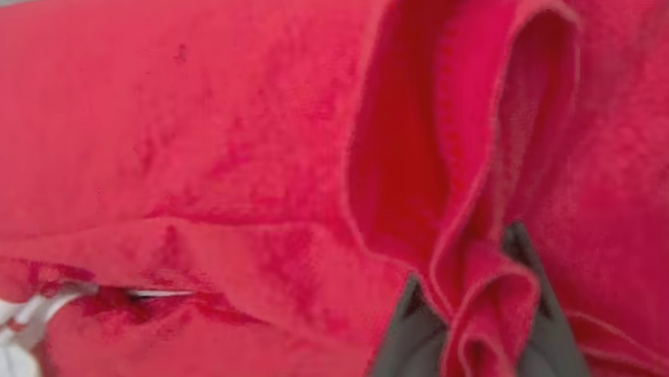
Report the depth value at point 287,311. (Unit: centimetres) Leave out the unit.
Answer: 15.8
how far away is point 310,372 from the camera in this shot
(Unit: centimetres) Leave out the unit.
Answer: 16.7
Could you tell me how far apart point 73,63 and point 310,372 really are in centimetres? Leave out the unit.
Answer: 12.6
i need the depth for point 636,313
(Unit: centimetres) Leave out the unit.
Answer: 11.5
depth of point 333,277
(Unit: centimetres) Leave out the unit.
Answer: 15.4
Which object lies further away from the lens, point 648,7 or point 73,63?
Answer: point 73,63
